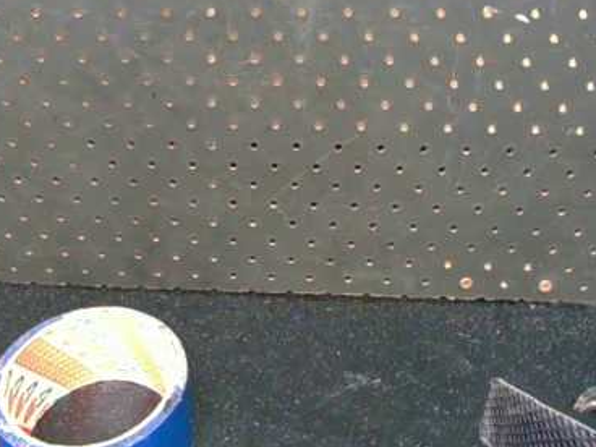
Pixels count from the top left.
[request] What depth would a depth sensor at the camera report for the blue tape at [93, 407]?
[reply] 27.3 centimeters
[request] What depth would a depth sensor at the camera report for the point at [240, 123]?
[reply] 32.3 centimeters
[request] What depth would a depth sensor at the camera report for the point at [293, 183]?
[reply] 33.9 centimeters
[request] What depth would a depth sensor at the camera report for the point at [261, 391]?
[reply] 29.3 centimeters
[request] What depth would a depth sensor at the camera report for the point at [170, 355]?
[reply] 24.6 centimeters
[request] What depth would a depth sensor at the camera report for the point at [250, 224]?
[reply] 34.8 centimeters
